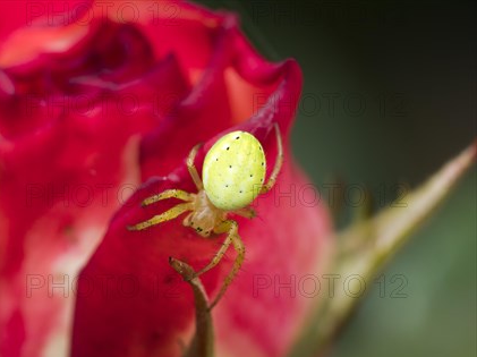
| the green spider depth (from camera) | 106 mm. |
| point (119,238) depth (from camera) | 98 mm. |
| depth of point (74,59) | 106 mm. |
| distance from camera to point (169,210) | 98 mm. |
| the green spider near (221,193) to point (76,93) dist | 11 mm. |
